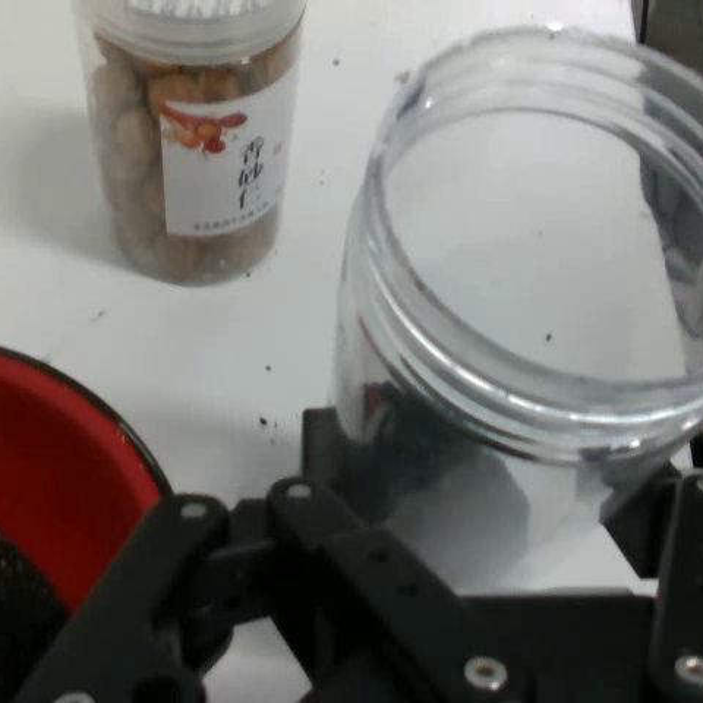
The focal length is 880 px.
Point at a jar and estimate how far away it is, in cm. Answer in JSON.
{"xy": [191, 79], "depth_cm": 23.3}
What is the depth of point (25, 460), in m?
0.24
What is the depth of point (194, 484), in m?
0.28
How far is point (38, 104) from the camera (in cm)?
35.1
